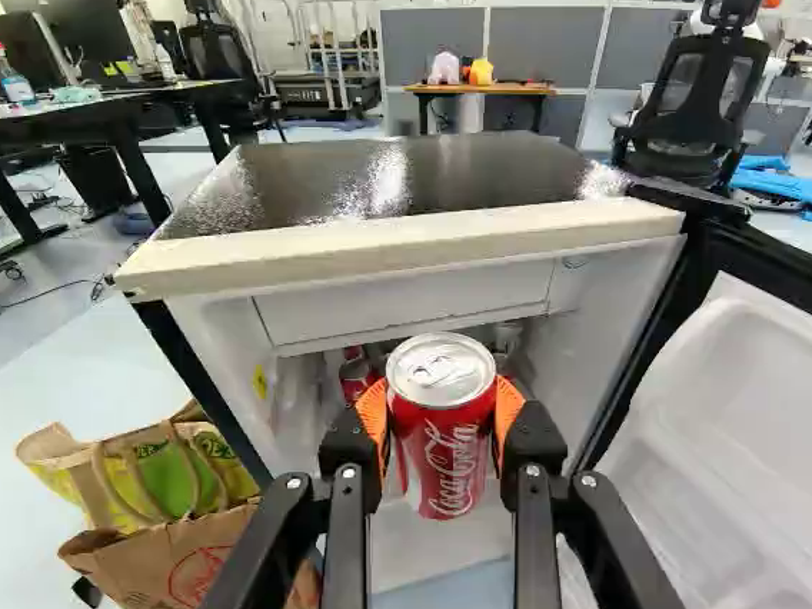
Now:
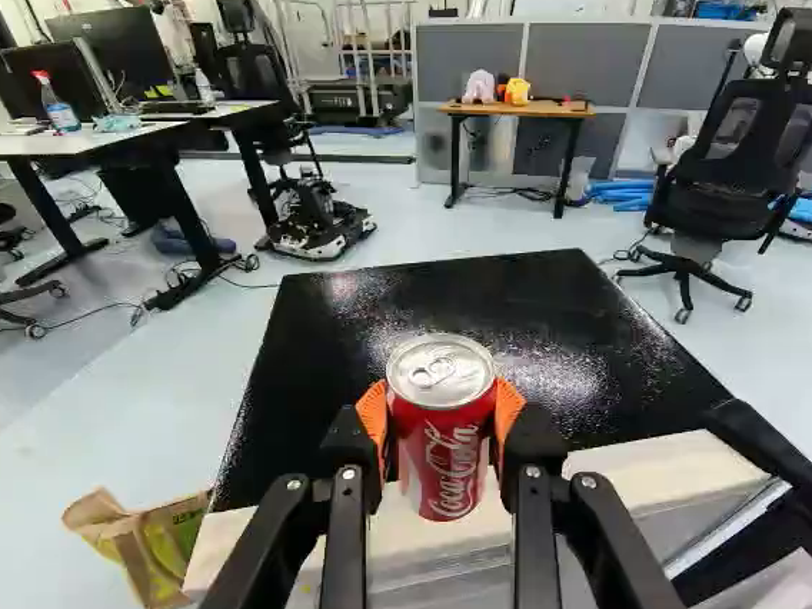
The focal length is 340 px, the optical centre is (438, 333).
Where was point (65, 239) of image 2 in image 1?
[21, 222]
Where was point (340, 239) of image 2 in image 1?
hidden
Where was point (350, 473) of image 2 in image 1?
on the gripper
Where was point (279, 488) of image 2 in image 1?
on the gripper
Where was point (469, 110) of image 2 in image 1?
[435, 89]
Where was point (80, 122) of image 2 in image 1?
[37, 95]
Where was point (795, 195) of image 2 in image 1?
[741, 151]
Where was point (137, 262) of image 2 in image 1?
[98, 244]
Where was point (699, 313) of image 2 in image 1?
hidden
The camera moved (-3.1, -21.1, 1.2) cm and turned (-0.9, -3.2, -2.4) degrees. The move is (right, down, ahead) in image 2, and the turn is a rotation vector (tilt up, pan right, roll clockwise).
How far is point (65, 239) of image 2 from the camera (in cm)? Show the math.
In image 1: (21, 222)
Lens distortion: too large to triangulate
Depth: about 213.7 cm
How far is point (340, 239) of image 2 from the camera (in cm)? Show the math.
In image 1: hidden, so can't triangulate
Depth: about 214.5 cm
